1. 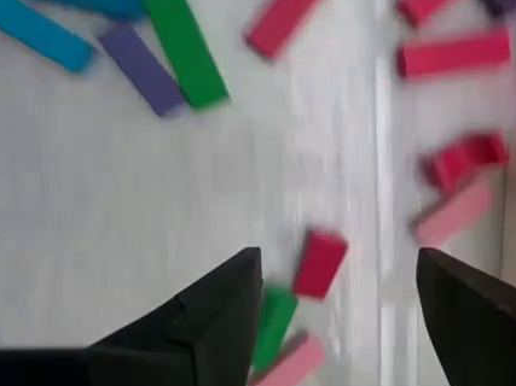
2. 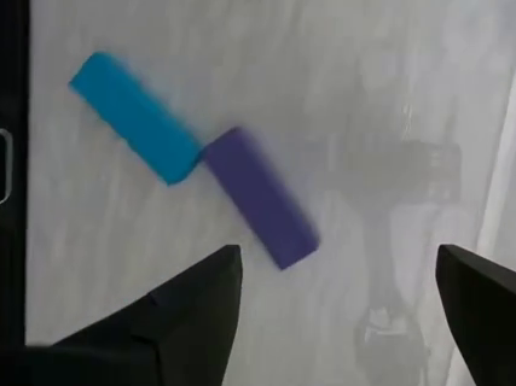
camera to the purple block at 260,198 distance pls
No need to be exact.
It's about 20 centimetres away.

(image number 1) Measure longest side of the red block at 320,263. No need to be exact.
Best guess, 6 centimetres.

